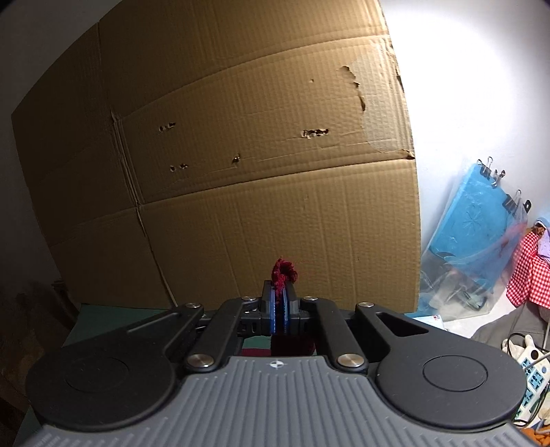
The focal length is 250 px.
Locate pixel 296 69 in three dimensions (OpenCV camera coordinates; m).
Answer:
(0.025, -0.190, 0.266)

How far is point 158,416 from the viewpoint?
0.04 metres

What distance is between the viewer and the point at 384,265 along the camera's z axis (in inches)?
13.19

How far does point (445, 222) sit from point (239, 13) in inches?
17.57

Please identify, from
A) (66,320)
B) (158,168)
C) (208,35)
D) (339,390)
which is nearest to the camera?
(339,390)

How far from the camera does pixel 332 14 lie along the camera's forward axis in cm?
22.4

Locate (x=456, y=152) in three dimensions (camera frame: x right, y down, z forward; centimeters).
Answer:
(31.2, -12.9, 34.7)

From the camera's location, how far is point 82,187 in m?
0.42

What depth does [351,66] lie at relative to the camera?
0.25 metres

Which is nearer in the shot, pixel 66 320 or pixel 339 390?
pixel 339 390

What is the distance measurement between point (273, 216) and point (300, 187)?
0.06 metres

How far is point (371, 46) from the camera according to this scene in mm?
233

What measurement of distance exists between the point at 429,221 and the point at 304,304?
0.40 meters

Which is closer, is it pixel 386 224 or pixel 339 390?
pixel 339 390

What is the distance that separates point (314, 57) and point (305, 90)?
1.79 inches

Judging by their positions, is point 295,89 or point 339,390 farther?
point 295,89

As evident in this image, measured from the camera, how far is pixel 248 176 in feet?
1.10

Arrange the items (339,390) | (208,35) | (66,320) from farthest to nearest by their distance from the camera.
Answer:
(66,320) > (208,35) > (339,390)

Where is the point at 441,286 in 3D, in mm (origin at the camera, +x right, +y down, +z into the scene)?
(314, 111, 400)

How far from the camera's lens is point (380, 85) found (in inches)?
9.82

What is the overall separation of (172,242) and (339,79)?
1.157ft

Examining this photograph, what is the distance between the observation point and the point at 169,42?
0.28 meters

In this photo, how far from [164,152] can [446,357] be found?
0.40 meters
